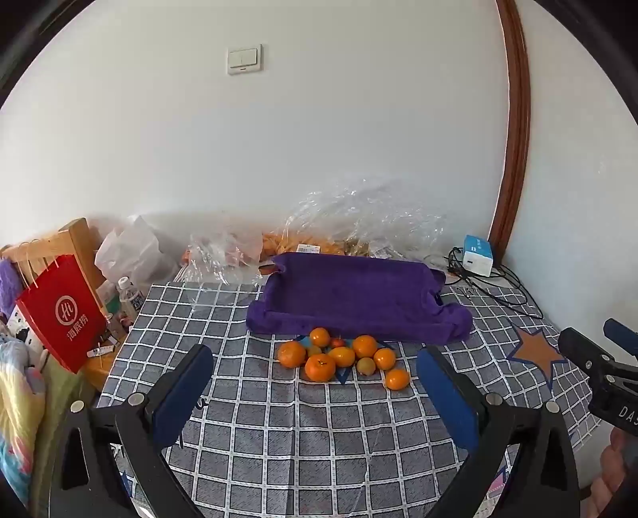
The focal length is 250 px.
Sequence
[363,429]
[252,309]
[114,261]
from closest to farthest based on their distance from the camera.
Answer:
[363,429]
[252,309]
[114,261]

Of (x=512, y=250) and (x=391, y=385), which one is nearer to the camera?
(x=391, y=385)

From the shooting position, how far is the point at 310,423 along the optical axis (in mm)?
266

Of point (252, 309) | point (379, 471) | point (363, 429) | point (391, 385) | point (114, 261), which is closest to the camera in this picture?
point (379, 471)

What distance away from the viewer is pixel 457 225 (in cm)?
67.1

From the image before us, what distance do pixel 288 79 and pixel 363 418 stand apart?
70.0 cm

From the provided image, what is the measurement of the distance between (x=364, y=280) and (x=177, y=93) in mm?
692

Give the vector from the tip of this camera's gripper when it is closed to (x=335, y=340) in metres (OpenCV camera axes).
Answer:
(0.032, 0.065, 0.240)

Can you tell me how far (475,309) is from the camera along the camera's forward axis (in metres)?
0.449

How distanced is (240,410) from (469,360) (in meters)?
0.369

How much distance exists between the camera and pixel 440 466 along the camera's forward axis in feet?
0.671

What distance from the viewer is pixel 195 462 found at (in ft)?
0.684

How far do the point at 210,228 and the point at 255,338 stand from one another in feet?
1.031

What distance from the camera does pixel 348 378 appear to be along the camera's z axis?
0.332 m

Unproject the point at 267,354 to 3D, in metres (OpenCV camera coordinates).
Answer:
(-0.074, 0.121, 0.364)

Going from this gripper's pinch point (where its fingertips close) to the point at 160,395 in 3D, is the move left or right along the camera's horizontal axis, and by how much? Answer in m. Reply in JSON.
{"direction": "left", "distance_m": 0.053}

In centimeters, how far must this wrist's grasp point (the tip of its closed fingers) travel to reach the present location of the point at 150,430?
9.5

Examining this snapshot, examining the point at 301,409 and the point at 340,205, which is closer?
the point at 301,409

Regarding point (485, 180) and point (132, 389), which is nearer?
point (132, 389)

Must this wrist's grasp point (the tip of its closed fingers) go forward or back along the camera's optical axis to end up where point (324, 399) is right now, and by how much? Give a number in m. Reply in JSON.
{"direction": "forward", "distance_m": 0.171}

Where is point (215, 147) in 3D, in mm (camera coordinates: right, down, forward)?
(-261, -338, 538)

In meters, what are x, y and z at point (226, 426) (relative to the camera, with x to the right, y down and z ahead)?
(-0.112, 0.191, 0.254)

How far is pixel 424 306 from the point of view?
1.481 feet

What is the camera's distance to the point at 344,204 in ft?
1.976

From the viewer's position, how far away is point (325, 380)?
31.6 cm

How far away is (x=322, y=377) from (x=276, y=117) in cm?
57.4

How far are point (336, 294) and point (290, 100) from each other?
1.565 feet
